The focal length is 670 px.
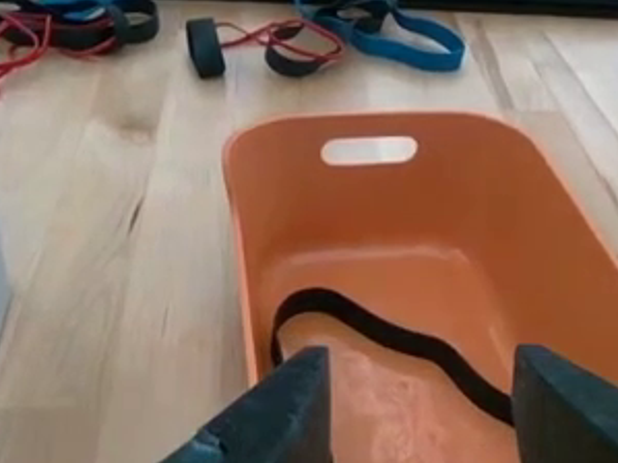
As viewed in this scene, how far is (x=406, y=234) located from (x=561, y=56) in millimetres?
292

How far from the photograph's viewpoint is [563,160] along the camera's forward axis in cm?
44.0

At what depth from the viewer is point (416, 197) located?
0.344 metres

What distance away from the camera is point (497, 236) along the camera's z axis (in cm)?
33.2

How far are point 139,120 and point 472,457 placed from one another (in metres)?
0.302

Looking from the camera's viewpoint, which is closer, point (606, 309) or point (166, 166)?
point (606, 309)

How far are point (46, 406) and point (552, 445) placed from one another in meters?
0.248

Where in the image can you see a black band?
(395, 383)

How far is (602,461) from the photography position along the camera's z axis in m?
0.071

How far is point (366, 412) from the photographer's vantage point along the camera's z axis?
0.282 meters

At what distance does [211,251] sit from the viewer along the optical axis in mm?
359

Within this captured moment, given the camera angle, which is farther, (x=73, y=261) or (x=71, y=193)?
(x=71, y=193)

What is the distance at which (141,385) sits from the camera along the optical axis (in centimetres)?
29.3

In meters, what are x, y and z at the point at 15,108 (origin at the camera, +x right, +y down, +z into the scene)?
(-0.190, -0.079, 0.454)

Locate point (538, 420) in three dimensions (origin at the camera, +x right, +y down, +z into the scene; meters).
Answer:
(0.031, 0.026, 0.089)

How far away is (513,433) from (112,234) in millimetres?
227

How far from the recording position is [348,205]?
34.2 centimetres

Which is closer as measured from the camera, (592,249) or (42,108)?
(592,249)
